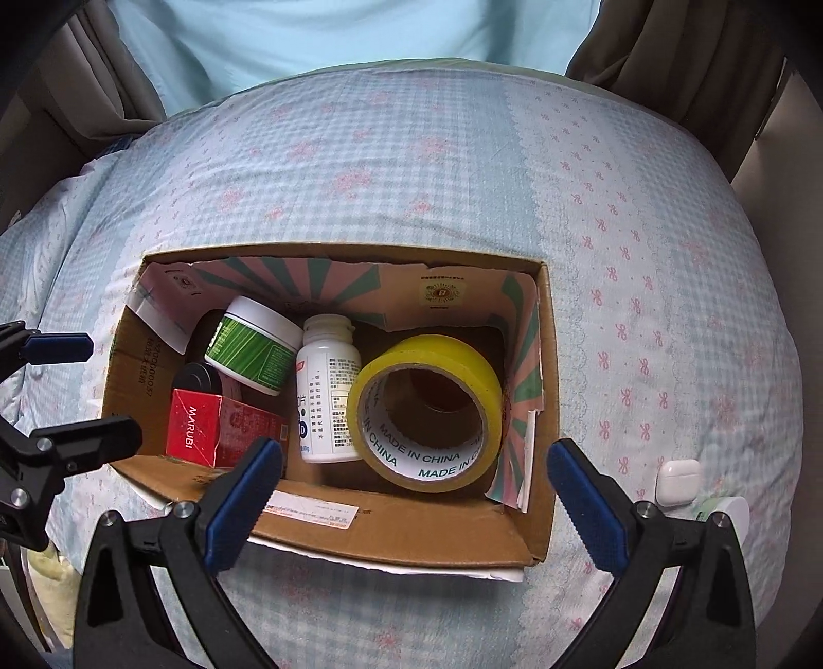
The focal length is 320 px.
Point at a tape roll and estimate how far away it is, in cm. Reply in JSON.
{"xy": [390, 419], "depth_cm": 22.9}
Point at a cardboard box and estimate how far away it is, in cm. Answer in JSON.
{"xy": [398, 526], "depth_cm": 15.9}
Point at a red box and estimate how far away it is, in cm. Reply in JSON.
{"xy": [212, 430], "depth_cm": 14.3}
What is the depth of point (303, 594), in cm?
19.4
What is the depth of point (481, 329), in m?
0.247
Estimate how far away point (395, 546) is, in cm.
13.6
